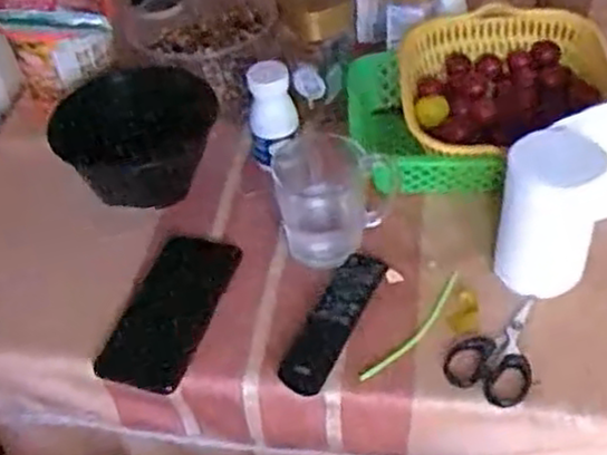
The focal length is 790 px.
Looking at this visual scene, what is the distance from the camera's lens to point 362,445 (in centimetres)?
67.3

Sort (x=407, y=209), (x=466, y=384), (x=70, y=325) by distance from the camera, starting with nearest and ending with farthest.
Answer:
(x=466, y=384) < (x=70, y=325) < (x=407, y=209)

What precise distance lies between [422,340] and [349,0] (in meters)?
0.343

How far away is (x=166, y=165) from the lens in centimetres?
77.7

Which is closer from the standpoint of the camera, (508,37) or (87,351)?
(87,351)

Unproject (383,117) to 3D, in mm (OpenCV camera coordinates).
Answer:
(85, -118, 851)

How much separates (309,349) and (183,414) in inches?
5.19

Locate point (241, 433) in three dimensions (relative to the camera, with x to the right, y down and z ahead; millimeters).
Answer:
(-54, 179, 684)

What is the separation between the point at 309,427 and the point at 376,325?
102 millimetres

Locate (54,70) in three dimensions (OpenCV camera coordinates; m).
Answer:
(-0.279, -0.176, 0.875)

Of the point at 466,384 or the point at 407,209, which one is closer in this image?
the point at 466,384

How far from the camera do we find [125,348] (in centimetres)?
66.2

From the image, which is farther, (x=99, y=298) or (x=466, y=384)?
(x=99, y=298)

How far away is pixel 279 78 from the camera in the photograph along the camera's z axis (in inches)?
29.59

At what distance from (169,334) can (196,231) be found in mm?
119

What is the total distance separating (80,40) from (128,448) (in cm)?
43.2

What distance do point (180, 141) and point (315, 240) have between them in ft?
0.588

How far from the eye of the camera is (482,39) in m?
0.825

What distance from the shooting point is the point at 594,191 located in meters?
0.703

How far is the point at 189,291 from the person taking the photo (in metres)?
0.707

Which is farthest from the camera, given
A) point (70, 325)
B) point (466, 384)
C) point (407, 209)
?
point (407, 209)

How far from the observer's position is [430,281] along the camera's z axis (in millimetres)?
699

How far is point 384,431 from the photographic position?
64.9cm
